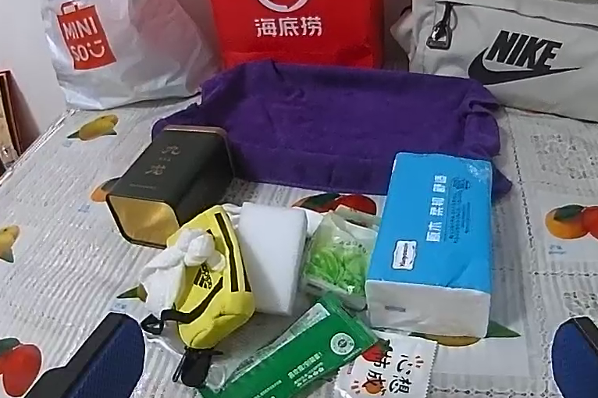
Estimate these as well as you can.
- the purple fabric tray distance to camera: 23.0 inches
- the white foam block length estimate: 3.2 inches
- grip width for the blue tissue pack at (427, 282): 3.3 inches
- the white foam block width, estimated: 1.7 inches
